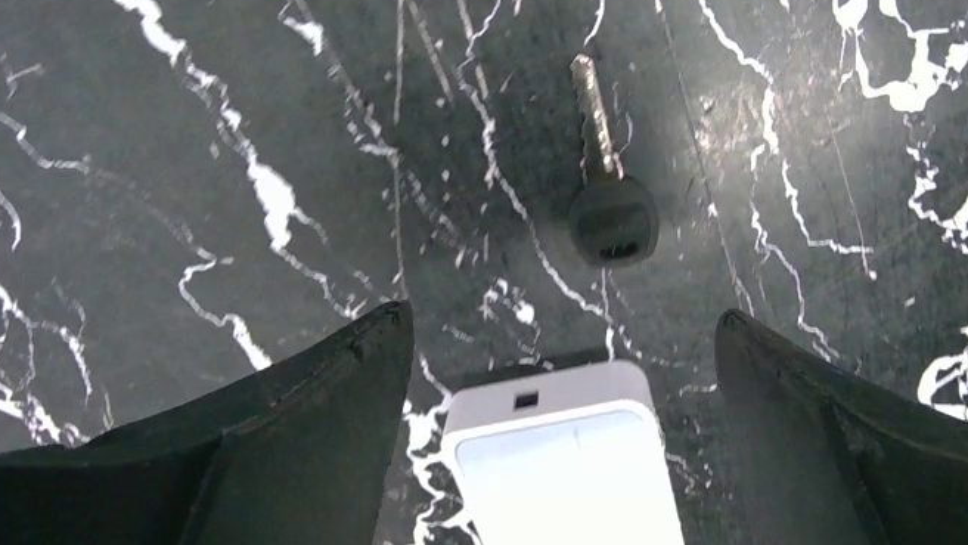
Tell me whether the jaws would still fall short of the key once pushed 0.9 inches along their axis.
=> Yes.
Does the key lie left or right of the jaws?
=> Looks like right.
